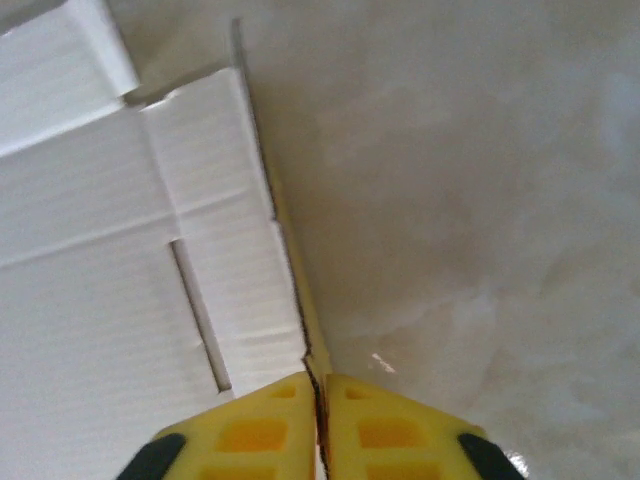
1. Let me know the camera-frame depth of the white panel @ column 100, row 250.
Looks like 12.7 cm.
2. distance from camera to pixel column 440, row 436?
Close to 6.3 cm.
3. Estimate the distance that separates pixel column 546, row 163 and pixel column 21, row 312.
About 17.3 cm.
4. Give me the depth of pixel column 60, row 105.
12.1 cm, roughly.
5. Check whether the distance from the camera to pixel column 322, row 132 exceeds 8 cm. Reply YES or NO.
YES
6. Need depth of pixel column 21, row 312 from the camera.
Roughly 13.8 cm from the viewpoint.
